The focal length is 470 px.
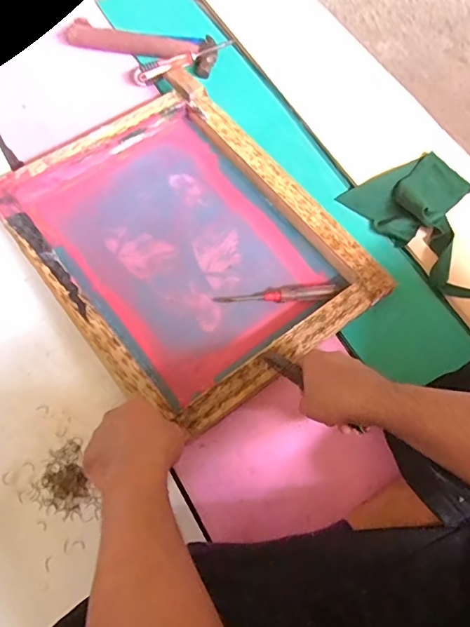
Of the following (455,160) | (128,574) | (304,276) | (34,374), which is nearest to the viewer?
(128,574)

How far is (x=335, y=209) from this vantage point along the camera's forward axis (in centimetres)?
71.8

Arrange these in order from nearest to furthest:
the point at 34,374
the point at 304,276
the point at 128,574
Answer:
the point at 128,574
the point at 34,374
the point at 304,276

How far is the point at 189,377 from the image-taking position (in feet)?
2.048

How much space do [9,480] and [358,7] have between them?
3.232 feet

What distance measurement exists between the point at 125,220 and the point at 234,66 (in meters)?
0.338

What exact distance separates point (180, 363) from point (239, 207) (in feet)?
0.845

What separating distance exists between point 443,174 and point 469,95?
203mm

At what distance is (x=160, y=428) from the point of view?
1.527 ft

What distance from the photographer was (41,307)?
64.4 cm

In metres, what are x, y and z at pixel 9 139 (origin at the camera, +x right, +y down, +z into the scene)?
(-0.353, -0.273, 0.740)

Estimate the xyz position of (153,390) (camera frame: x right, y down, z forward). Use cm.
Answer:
(-9.9, 9.3, 57.6)

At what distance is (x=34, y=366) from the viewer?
0.616 metres

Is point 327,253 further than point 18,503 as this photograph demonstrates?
Yes

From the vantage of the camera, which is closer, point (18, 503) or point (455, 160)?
point (18, 503)

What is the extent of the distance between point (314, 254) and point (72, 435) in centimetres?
40.7

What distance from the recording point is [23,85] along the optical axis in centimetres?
78.4

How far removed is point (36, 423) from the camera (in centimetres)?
58.7

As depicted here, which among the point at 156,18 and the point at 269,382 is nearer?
the point at 269,382

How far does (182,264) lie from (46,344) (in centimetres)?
21.3

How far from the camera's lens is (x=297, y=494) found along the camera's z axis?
58.0 cm

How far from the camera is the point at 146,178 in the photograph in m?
0.748

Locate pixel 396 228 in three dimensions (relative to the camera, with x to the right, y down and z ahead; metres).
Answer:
(0.236, -0.125, 0.691)
